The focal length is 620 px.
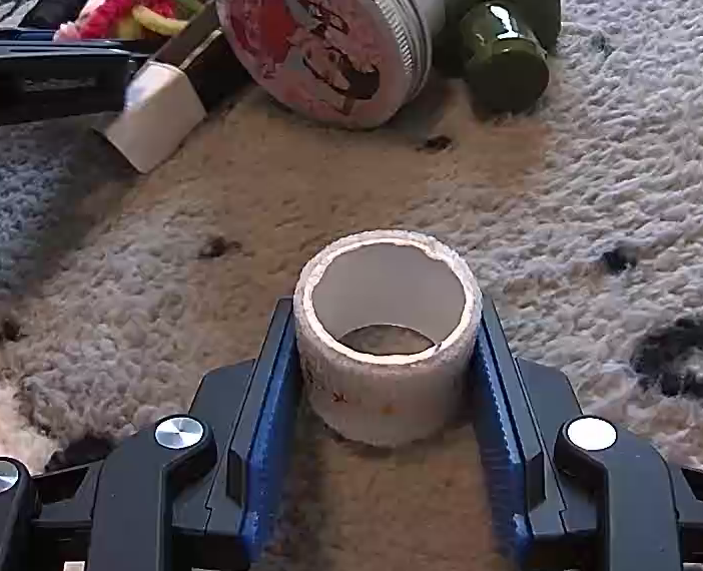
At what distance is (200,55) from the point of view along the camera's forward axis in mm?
187

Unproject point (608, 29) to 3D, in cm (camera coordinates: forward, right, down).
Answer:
(17.7, 8.5, -8.1)

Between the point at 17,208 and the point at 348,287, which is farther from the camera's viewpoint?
the point at 17,208

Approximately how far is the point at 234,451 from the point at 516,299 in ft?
0.242

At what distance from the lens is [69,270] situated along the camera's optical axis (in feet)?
0.558

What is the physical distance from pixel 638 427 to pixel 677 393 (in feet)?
0.035

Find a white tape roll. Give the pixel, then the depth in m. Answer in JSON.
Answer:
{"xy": [388, 342], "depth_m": 0.128}

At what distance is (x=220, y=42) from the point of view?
191mm

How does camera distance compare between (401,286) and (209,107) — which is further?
(209,107)

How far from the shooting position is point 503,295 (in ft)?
0.432

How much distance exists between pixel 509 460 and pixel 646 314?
0.200 ft

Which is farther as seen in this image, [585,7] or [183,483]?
[585,7]

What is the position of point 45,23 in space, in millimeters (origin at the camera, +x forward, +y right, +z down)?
(245, -146, -116)

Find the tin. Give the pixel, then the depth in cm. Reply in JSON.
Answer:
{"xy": [330, 21], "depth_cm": 15.3}

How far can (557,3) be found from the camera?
0.548 feet

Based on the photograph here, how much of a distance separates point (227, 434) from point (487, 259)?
0.077 metres

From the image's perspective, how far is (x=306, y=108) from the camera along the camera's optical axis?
18.6cm

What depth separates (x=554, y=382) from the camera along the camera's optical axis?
0.298 ft

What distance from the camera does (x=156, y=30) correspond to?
0.683 ft
